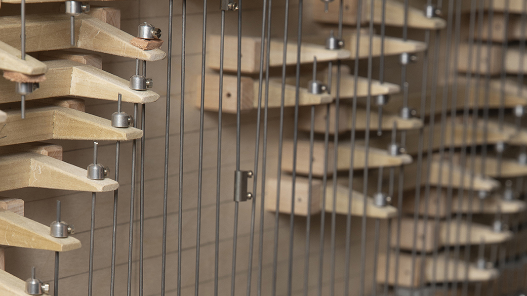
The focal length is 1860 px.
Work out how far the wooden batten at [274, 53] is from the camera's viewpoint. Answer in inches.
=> 42.4 inches.
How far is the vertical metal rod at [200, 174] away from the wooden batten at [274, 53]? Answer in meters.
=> 0.103 meters.
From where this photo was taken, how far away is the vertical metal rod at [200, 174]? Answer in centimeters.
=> 101.6 centimeters.
